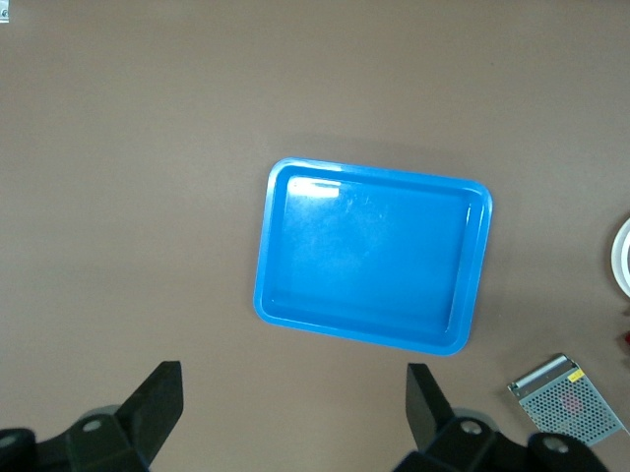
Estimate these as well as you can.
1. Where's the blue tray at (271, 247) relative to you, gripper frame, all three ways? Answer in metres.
left 0.065, up 0.012 and forward 0.445
